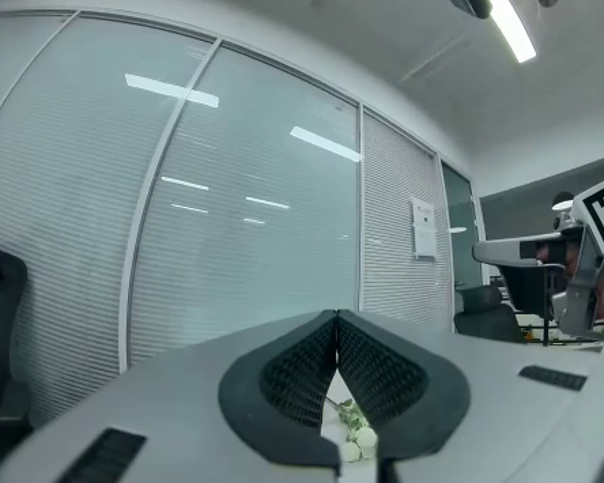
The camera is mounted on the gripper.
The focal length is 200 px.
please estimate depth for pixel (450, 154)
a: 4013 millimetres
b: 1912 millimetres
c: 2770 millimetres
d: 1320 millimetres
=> b
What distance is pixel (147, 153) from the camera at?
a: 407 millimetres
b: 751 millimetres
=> b
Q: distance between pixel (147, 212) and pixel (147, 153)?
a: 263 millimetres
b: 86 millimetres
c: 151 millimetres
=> a
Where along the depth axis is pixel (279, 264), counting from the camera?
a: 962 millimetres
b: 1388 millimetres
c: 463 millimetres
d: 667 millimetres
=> a
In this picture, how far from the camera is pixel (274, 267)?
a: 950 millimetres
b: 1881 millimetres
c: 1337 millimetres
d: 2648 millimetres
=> a
